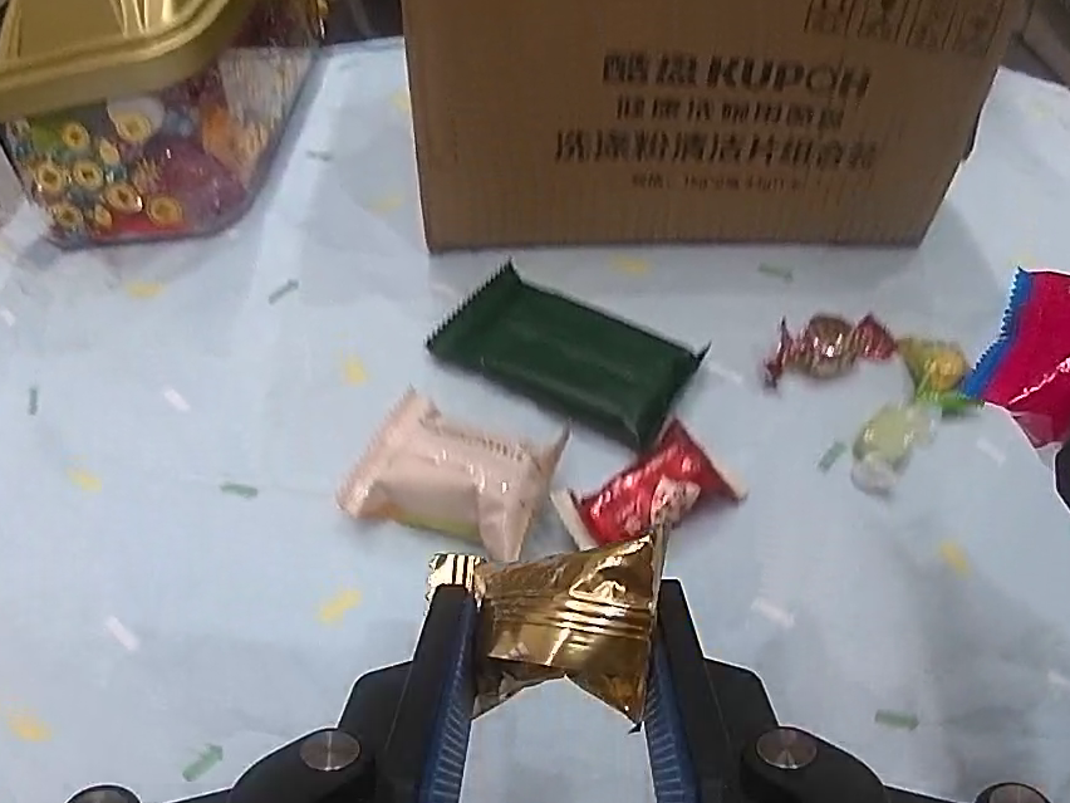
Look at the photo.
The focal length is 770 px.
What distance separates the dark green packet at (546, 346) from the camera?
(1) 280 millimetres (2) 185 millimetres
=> (1) 280 millimetres
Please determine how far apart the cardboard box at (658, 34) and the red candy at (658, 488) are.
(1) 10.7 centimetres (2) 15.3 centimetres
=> (2) 15.3 centimetres
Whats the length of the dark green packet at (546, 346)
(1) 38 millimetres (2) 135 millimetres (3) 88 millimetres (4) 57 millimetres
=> (3) 88 millimetres
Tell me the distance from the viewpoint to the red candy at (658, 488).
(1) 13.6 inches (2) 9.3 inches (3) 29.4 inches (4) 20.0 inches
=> (2) 9.3 inches
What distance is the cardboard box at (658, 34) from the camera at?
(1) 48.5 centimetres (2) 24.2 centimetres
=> (2) 24.2 centimetres
